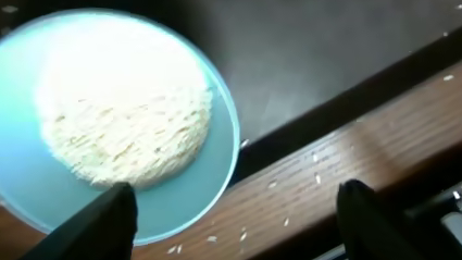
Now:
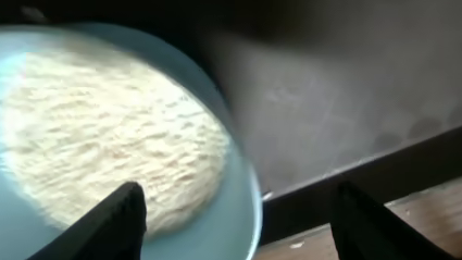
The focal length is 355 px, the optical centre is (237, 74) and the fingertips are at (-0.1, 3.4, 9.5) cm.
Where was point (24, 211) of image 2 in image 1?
[61, 170]
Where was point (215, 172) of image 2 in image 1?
[203, 123]
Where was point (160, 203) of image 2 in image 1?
[164, 152]
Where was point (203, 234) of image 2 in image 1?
[196, 174]
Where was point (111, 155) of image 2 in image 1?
[124, 116]
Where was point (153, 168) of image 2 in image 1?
[157, 124]
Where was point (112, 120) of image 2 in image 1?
[123, 89]
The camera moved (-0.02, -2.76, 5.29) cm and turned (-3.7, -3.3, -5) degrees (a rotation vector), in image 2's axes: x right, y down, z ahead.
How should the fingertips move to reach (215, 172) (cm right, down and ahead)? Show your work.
Same point in image 1: (203, 123)
Lens distortion: small
With the camera's turn undone = (203, 123) rotated by (3.7, 3.3, 5) degrees = (221, 97)
Disparity in y = 97 - 172 = -75 px
Pixels from centre = 97 - 74 = 23 px
Depth = (focal length * move down - pixels from centre * move ahead) / disparity = (355 * (-2.76) - 23 * 5.29) / (-75) = (-979.8 - 121.67) / (-75) = -1101.47 / (-75) = 14.7 cm
Right of the camera = (x - centre x) * depth / focal length = (215 - 237) * 14.7 / 355 = -0.9 cm
Down from the camera = (y - centre y) * depth / focal length = (172 - 74) * 14.7 / 355 = 4.1 cm
From the fingertips = (right, down, depth) - fingertips = (-0.9, 4.1, 14.7) - (-0.1, 3.4, 9.5) = (-0.8, 0.7, 5.2) cm
Would closing now pinch that exact spot? no
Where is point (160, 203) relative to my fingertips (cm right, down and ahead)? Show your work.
Same point in image 1: (164, 152)
Lens distortion: small
With the camera's turn undone = (164, 152) rotated by (3.7, 3.3, 5) degrees = (180, 122)
Disparity in y = 122 - 203 = -81 px
Pixels from centre = 122 - 74 = 48 px
Depth = (focal length * move down - pixels from centre * move ahead) / disparity = (355 * (-2.76) - 48 * 5.29) / (-81) = (-979.8 - 253.92) / (-81) = -1233.72 / (-81) = 15.2 cm
Right of the camera = (x - centre x) * depth / focal length = (160 - 237) * 15.2 / 355 = -3.3 cm
Down from the camera = (y - centre y) * depth / focal length = (203 - 74) * 15.2 / 355 = 5.5 cm
From the fingertips = (right, down, depth) - fingertips = (-3.3, 5.5, 15.2) - (-0.1, 3.4, 9.5) = (-3.2, 2.1, 5.7) cm
Would closing now pinch that exact spot? no
